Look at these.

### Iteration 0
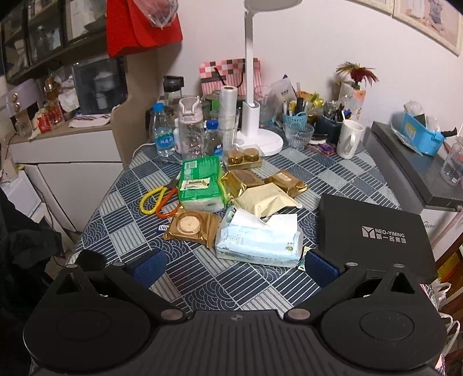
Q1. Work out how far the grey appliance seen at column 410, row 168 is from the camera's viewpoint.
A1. 23.2 inches from the camera.

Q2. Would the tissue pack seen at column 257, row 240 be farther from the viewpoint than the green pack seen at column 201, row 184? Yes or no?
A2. no

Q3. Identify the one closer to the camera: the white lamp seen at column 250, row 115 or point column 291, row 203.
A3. Point column 291, row 203 is nearer.


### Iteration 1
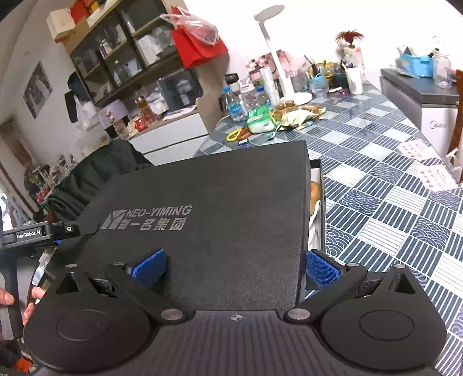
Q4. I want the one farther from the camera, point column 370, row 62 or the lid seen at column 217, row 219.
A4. My answer is point column 370, row 62.

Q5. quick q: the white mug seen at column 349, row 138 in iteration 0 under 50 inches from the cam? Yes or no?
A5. yes

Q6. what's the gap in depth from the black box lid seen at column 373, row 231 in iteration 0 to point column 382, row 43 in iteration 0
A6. That's about 7.3 inches.

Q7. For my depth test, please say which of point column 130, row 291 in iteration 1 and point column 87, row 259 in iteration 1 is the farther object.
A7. It would be point column 87, row 259 in iteration 1.

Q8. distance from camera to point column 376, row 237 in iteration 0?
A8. Looks like 15.8 inches.

